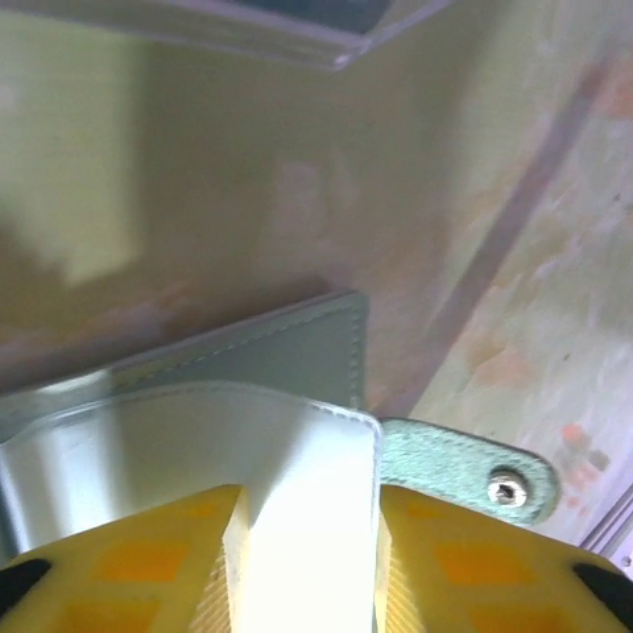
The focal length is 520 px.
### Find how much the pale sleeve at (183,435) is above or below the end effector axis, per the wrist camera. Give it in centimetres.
0.9 cm up.

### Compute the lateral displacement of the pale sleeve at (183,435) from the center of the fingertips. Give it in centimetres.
2.2 cm to the left.

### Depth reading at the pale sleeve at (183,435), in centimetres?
About 9.2 cm.

